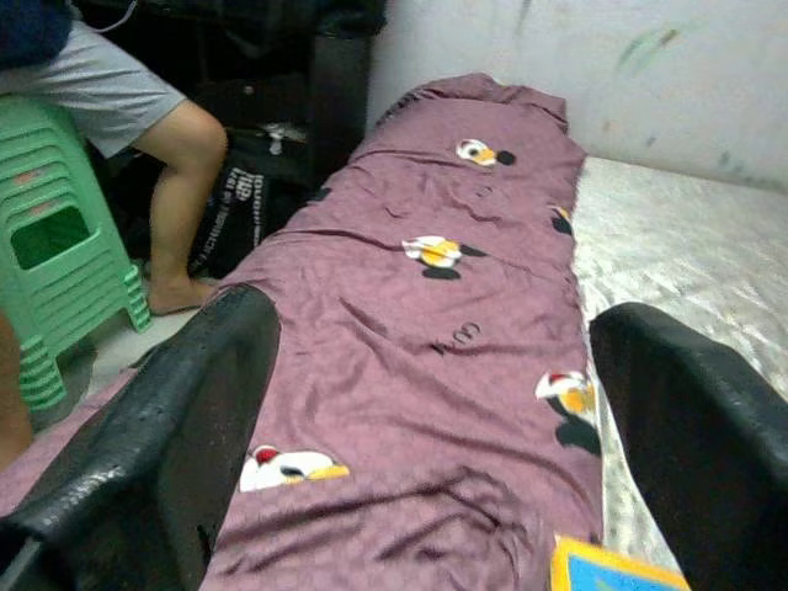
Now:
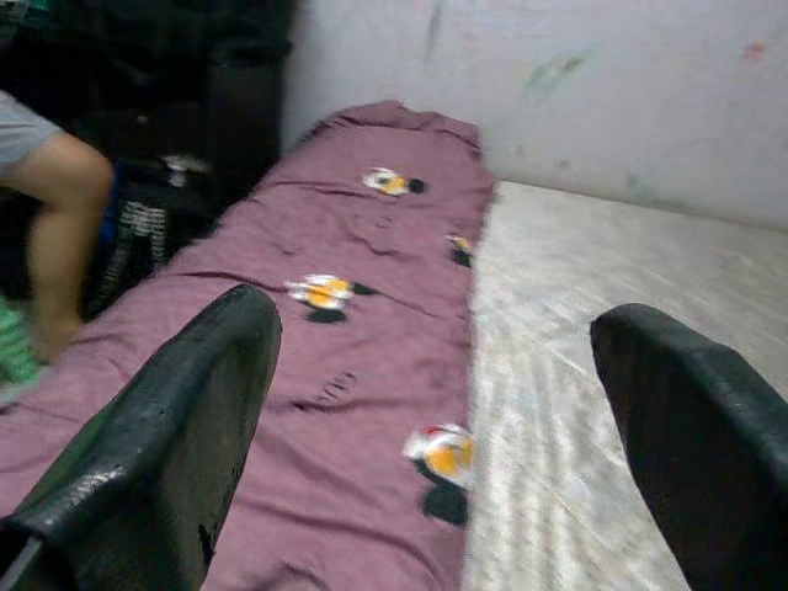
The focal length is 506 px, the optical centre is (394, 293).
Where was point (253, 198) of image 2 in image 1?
[354, 165]
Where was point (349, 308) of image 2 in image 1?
[461, 267]
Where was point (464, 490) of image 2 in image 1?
[595, 427]
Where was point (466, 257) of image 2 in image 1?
[567, 226]
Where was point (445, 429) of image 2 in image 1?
[569, 375]
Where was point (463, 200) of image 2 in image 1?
[554, 172]
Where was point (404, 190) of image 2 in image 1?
[494, 161]
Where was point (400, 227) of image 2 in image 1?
[499, 195]
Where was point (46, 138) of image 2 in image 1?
[176, 105]
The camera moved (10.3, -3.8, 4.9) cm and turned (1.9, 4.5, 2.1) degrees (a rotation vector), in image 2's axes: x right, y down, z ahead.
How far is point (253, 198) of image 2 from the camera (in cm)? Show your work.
Same point in image 1: (354, 165)
Lens distortion: small
Without the rotation = (354, 165) rotated by (-1.9, -4.5, -2.1) degrees = (310, 184)
Shift in x = 310 - 253 = 57 px
Pixels from centre = 310 - 394 = -84 px
Depth = (focal length * move right - pixels from centre * move ahead) / shift = (506 * 10.3 - (-84) * 4.9) / 57 = (5211.8 - (-411.6)) / 57 = 5623.4 / 57 = 98.7 cm
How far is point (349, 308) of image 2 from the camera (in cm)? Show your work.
Same point in image 1: (461, 267)
Lens distortion: small
Without the rotation = (461, 267) rotated by (-1.9, -4.5, -2.1) degrees = (420, 282)
Shift in x = 420 - 349 = 71 px
Pixels from centre = 420 - 394 = 26 px
Depth = (focal length * move right - pixels from centre * move ahead) / shift = (506 * 10.3 - 26 * 4.9) / 71 = (5211.8 - 127.4) / 71 = 5084.4 / 71 = 71.6 cm
